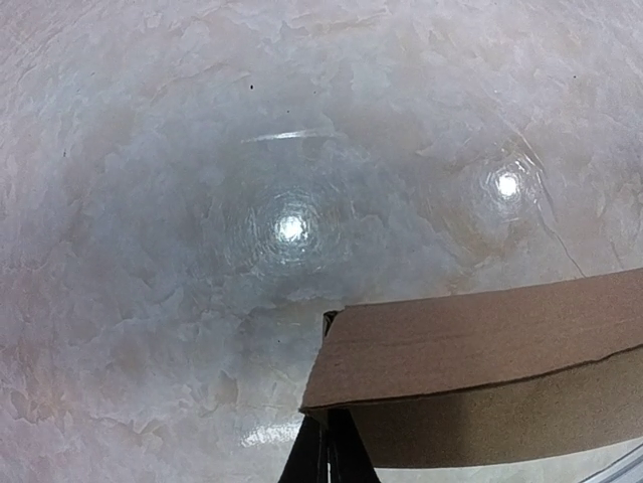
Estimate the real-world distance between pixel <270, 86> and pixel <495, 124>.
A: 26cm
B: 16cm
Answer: B
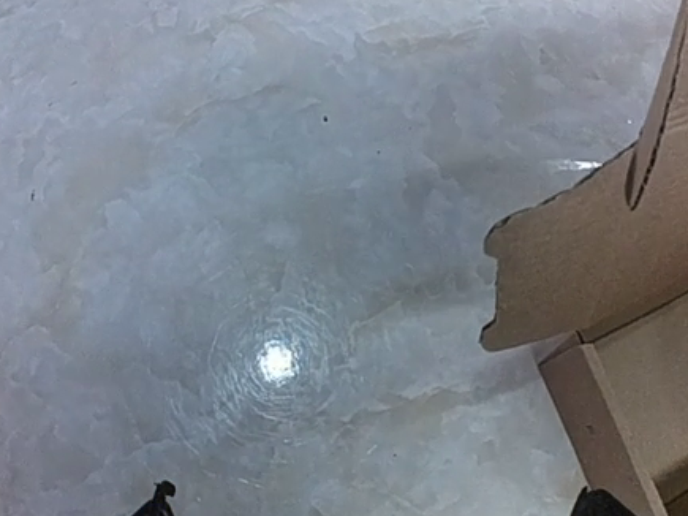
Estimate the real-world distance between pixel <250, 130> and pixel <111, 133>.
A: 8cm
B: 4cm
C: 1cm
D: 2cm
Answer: A
